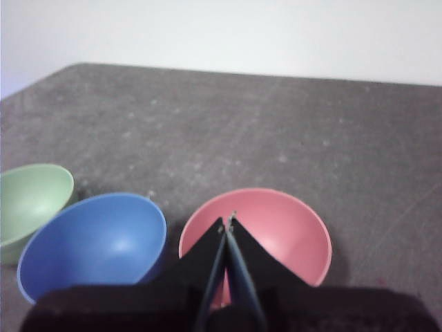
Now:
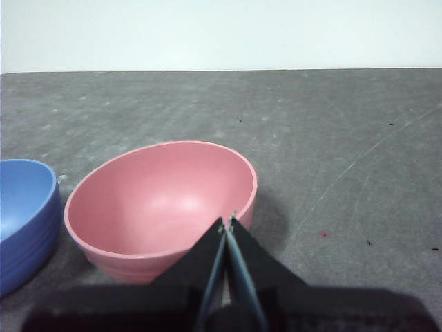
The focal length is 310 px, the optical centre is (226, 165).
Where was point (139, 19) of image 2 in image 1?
[205, 23]
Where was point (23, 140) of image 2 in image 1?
[110, 148]
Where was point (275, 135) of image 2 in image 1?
[336, 165]
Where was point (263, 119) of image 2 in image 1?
[324, 143]
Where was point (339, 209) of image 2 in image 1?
[395, 256]
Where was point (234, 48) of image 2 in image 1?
[296, 55]
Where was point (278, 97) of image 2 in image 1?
[339, 117]
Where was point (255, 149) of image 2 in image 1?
[317, 180]
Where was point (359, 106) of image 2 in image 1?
[420, 137]
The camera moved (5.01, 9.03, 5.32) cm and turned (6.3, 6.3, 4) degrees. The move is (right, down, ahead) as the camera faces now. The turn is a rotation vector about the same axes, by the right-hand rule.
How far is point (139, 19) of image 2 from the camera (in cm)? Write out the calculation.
Same point in image 1: (205, 23)
Lens distortion: small
Without the rotation = (205, 23) rotated by (-6.3, -6.3, -4) degrees = (164, 64)
Parallax in y = 64 - 19 = 45 px
Pixels from centre = 64 - 165 = -101 px
Depth = (focal length · move down - pixels from centre · move ahead) / parallax = (310 · 9.03 - (-101) · 5.32) / 45 = (2799.3 - (-537.32)) / 45 = 3336.62 / 45 = 74.1 cm
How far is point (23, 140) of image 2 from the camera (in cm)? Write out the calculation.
Same point in image 1: (110, 148)
Lens distortion: small
Without the rotation = (110, 148) rotated by (-6.3, -6.3, -4) degrees = (69, 192)
Parallax in y = 192 - 140 = 52 px
Pixels from centre = 192 - 165 = 27 px
Depth = (focal length · move down - pixels from centre · move ahead) / parallax = (310 · 9.03 - 27 · 5.32) / 52 = (2799.3 - 143.64) / 52 = 2655.66 / 52 = 51.1 cm
